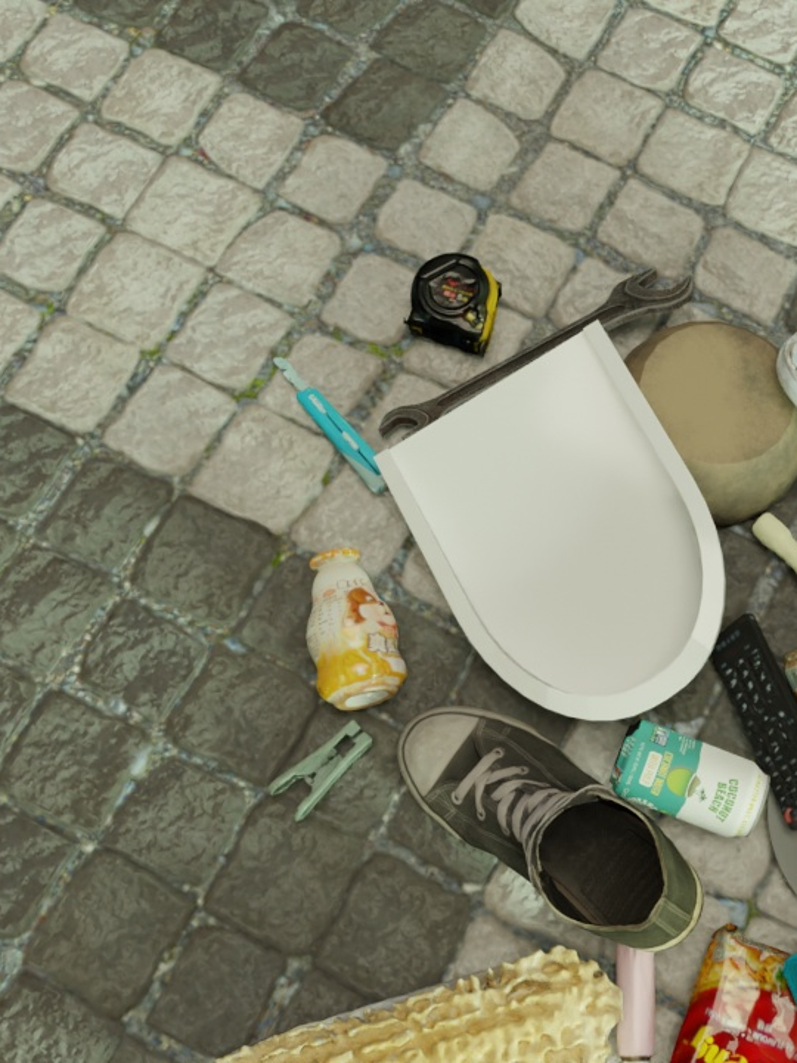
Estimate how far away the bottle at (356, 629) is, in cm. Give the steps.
Opposite edges: (334, 549), (367, 708)
Actual size across the view ≈ 11.4 cm
Size in pixels = √((367 - 334)² + (708 - 549)²) = 162 px
Focal length ≈ 1350 px
Depth = focal length · actual size / size in pixels = 1350 · 11.4 / 162 = 95.0 cm
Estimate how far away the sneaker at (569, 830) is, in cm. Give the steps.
Opposite edges: (412, 721), (692, 930)
Actual size across the view ≈ 22.5 cm
Size in pixels = √((692 - 412)² + (930 - 721)²) = 349 px
Depth = focal length · actual size / size in pixels = 1350 · 22.5 / 349 = 87.0 cm
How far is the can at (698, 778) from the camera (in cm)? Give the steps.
Opposite edges: (619, 751), (764, 809)
Actual size across the view ≈ 10.7 cm
Size in pixels = √((764 - 619)² + (809 - 751)²) = 156 px
Depth = focal length · actual size / size in pixels = 1350 · 10.7 / 156 = 92.6 cm
